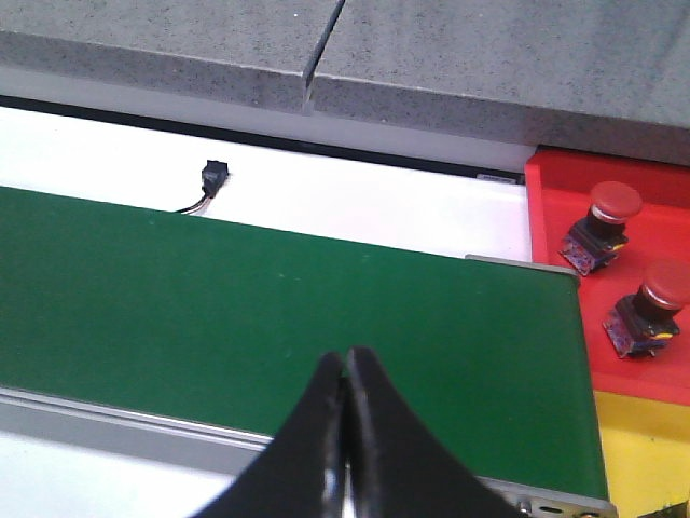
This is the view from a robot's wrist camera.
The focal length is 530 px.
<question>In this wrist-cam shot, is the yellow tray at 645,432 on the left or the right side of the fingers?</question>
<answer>right</answer>
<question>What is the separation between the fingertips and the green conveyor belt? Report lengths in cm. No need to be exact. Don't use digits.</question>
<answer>twenty-four centimetres</answer>
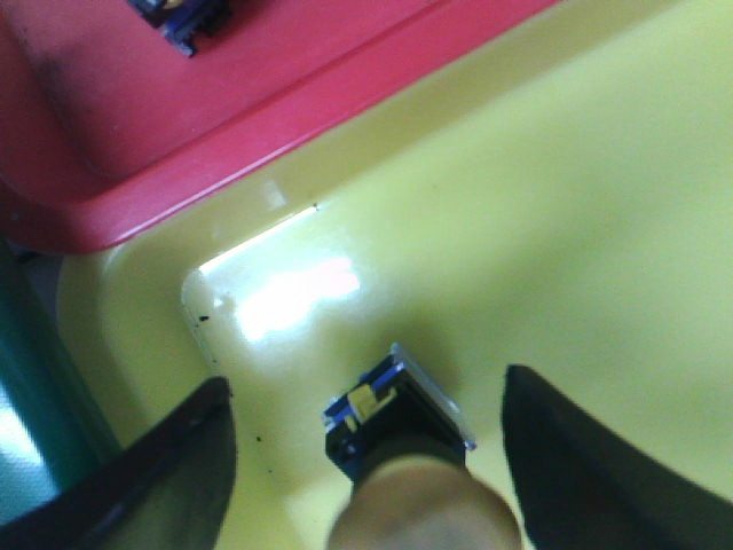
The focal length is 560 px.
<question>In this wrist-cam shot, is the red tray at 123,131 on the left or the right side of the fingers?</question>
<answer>left</answer>
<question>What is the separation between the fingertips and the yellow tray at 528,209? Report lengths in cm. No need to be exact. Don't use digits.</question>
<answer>nine centimetres</answer>
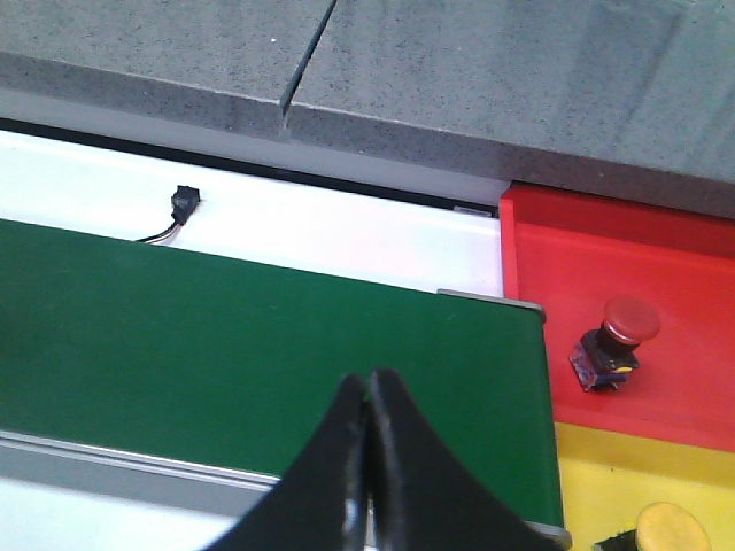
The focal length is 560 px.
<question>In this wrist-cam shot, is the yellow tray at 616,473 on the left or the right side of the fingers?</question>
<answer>right</answer>
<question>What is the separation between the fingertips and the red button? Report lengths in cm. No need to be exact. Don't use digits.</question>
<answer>thirty-three centimetres</answer>
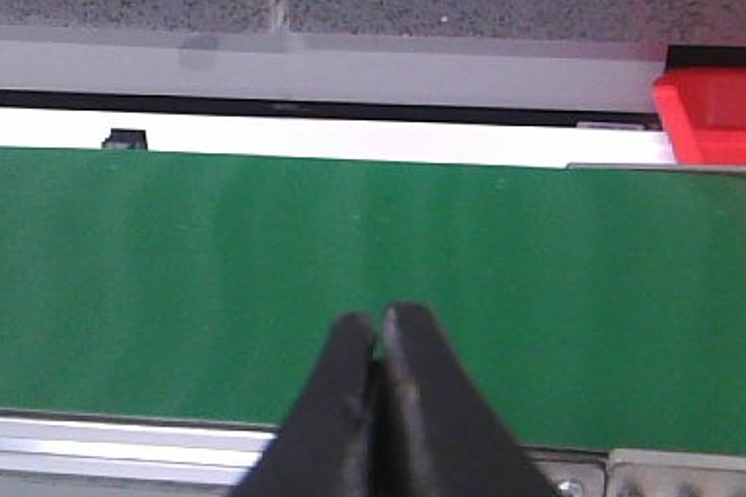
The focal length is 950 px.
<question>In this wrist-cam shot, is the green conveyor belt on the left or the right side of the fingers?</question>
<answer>right</answer>
